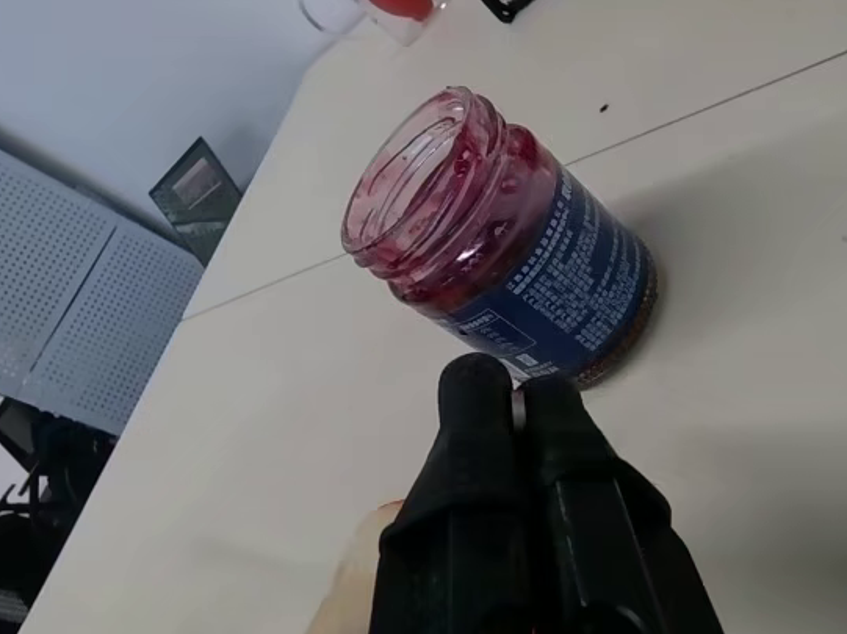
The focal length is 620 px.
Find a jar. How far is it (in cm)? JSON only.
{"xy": [481, 234], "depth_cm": 14.7}
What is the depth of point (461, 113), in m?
0.153
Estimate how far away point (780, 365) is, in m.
0.145
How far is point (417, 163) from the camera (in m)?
0.159
